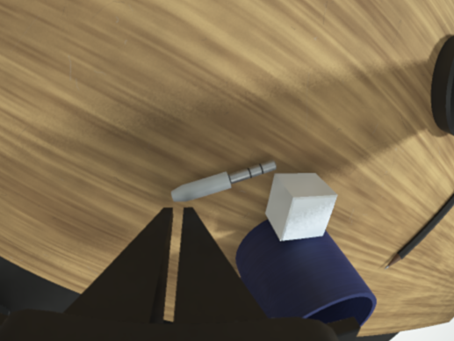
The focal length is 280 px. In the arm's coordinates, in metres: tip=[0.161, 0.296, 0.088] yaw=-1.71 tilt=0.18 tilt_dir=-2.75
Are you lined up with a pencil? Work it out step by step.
Pencil: pixel (428, 227)
Going straight down, the gripper lands at: (177, 203)
Gap right in the image: about 0.264 m
Gap up in the image: about -0.075 m
Image right, in the arm's axes = (cos(yaw), sin(yaw)) = (cos(-1.71), sin(-1.71)) = (-0.139, -0.990)
Image up, in the arm's axes = (-sin(yaw), cos(yaw)) = (0.990, -0.139)
Move = gap right * image right + gap up * image up = 0.264 * (-0.139, -0.990) + (-0.075) * (0.990, -0.139) = (-0.111, -0.251) m
Target = tip + move = (0.161, 0.296) + (-0.111, -0.251) = (0.050, 0.045) m
Distance to move = sqrt((-0.111)^2 + (-0.251)^2) = 0.274 m
Lined up (within 0.02 m)? 0.274 >= 0.02, so no
